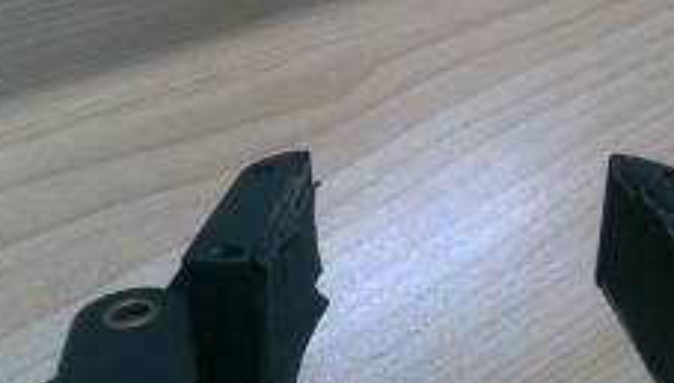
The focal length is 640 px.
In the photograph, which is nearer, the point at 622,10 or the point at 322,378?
the point at 322,378

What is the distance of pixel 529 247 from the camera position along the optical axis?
162 millimetres

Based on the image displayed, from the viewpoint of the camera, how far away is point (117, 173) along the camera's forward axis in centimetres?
15.7

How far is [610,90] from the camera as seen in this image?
198 mm

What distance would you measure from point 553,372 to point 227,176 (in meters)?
0.09

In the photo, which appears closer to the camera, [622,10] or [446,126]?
[446,126]

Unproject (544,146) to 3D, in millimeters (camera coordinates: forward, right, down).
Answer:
(181, 60, -13)

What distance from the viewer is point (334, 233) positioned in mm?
156

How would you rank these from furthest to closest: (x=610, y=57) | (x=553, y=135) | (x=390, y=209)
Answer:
(x=610, y=57) → (x=553, y=135) → (x=390, y=209)

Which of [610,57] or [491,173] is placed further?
[610,57]

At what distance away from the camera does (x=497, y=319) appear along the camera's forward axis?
0.15 meters

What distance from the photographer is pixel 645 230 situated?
0.300 ft

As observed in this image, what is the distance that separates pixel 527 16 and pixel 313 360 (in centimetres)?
13.8

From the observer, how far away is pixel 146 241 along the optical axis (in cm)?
14.9

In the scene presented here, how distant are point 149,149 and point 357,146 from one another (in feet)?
0.17

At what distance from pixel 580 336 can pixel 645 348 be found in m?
0.06

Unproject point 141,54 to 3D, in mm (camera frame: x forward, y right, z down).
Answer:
(177, -51, -36)

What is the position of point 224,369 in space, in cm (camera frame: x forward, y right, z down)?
(8.2, -1.4, 2.2)

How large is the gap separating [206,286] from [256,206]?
0.02m

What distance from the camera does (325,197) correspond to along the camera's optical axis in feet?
0.53

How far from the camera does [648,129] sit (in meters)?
0.19

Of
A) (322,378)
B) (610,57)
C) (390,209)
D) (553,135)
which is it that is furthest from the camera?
(610,57)
